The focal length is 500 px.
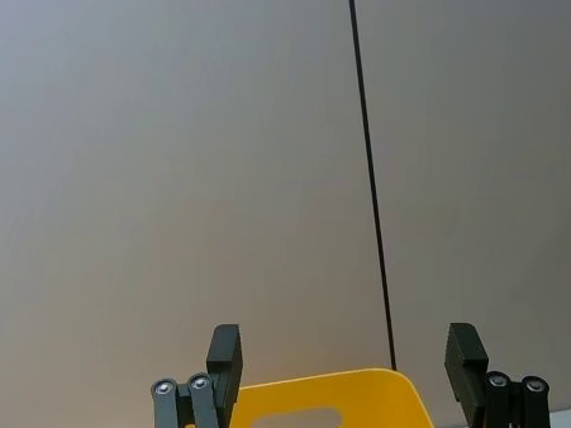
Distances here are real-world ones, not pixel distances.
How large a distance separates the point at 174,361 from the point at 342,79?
0.296 metres

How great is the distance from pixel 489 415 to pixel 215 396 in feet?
0.262

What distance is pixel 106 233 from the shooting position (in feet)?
1.422

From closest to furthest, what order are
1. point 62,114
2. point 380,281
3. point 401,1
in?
point 401,1 → point 62,114 → point 380,281

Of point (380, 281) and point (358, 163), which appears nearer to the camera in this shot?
point (358, 163)

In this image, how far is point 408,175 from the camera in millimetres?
416

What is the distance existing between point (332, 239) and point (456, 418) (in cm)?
23.2

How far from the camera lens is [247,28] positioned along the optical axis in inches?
15.22

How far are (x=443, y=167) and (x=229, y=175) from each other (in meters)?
0.179

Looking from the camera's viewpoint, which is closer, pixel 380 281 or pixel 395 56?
pixel 395 56

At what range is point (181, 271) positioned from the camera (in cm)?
44.3

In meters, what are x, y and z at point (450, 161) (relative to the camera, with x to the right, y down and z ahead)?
(0.138, -0.044, 0.411)

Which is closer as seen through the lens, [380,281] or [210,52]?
[210,52]

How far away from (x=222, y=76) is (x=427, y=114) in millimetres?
166

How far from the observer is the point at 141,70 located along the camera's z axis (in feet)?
1.301

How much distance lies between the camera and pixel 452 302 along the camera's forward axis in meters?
0.448

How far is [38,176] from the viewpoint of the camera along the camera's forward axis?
0.421 m

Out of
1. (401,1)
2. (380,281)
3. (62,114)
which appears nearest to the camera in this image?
(401,1)

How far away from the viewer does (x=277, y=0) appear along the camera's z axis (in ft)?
1.249

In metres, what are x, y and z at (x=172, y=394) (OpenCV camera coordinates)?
(-0.033, 0.054, 0.147)

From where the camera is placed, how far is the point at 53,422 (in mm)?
485

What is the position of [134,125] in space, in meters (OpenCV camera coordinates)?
(-0.120, -0.070, 0.408)

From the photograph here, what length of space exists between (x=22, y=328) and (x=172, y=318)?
137 millimetres
